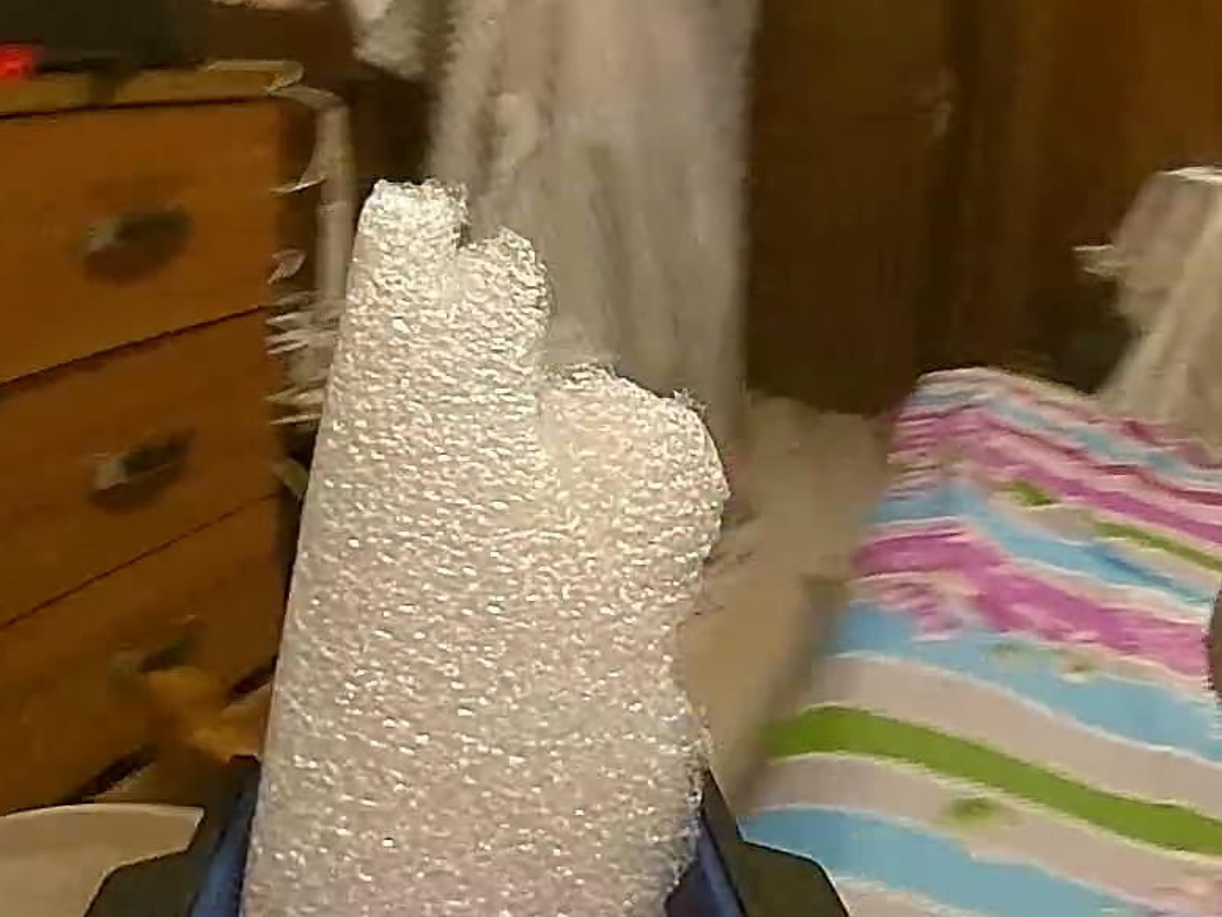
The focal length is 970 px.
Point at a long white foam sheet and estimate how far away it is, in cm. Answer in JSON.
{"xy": [472, 839], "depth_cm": 8.3}
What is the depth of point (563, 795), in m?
0.085
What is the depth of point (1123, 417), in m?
1.045
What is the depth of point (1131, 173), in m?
1.552
